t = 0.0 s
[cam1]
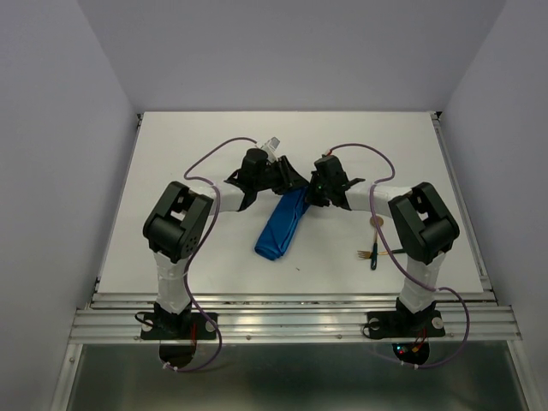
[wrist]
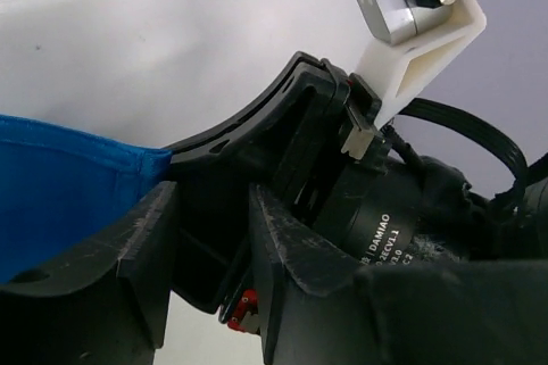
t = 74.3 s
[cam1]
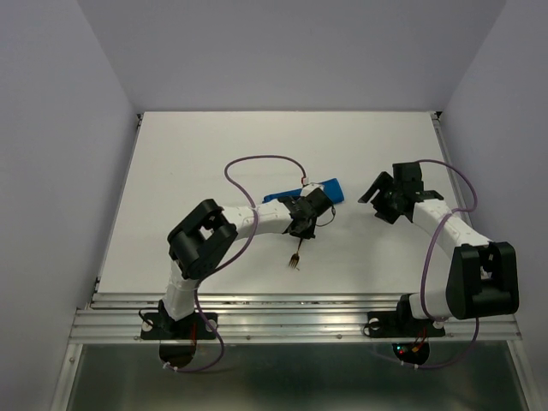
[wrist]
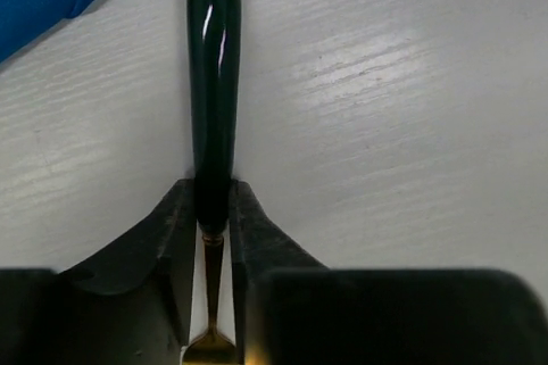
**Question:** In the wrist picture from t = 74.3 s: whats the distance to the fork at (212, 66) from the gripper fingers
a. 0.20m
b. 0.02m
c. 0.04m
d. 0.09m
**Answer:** c

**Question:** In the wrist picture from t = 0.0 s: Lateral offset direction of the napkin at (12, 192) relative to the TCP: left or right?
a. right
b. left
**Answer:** b

